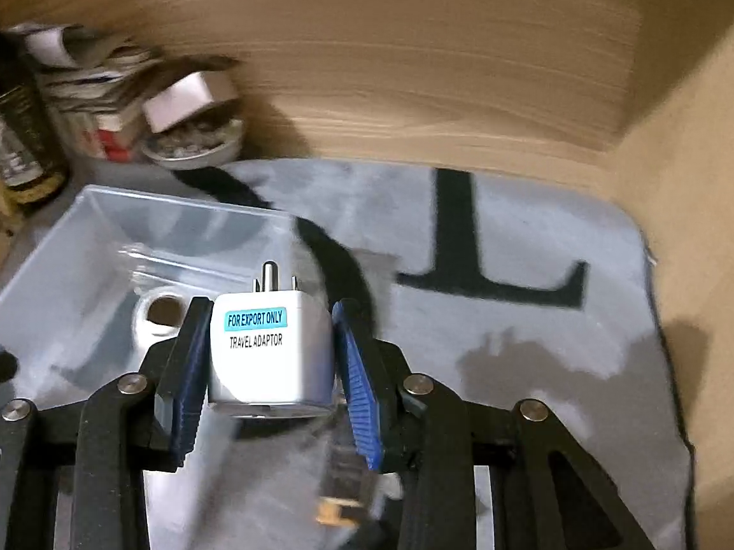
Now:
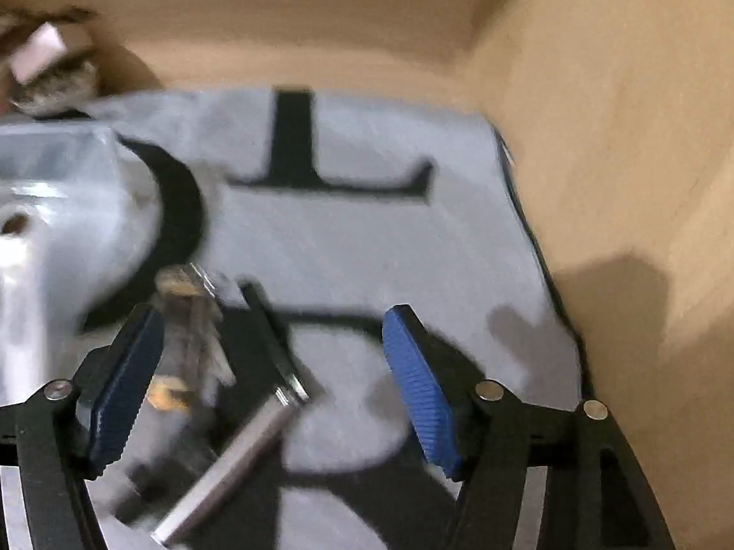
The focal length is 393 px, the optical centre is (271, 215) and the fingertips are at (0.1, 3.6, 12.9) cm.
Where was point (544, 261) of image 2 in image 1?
[674, 373]
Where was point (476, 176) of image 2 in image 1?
[624, 284]
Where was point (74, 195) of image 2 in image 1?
[224, 271]
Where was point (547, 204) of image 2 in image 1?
[685, 320]
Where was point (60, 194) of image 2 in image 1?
[208, 269]
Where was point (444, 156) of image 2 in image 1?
[597, 260]
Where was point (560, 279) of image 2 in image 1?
[686, 393]
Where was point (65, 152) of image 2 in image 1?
[215, 222]
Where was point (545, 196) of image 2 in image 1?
[685, 311]
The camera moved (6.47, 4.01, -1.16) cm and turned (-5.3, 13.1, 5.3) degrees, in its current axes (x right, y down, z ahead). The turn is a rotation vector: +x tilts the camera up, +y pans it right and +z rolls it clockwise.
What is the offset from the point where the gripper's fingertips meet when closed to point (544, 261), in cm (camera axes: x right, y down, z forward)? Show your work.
In image 1: (674, 373)
Lens distortion: too large to triangulate
Depth by eye ≈ 24.6 cm
Right of the camera ≈ 20.8 cm
Down from the camera ≈ 3.5 cm
Offset = (right, down, depth) - fingertips = (20.8, 3.5, 24.6) - (0.1, 3.6, 12.9) = (20.7, -0.1, 11.7) cm
Would the fingertips close on that exact spot? no
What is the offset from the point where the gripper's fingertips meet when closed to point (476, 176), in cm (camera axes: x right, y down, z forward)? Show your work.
In image 1: (624, 284)
Lens distortion: too large to triangulate
Depth by eye ≈ 30.9 cm
Right of the camera ≈ 17.9 cm
Down from the camera ≈ -3.4 cm
Offset = (right, down, depth) - fingertips = (17.9, -3.4, 30.9) - (0.1, 3.6, 12.9) = (17.8, -7.0, 18.0) cm
Would the fingertips close on that exact spot? no
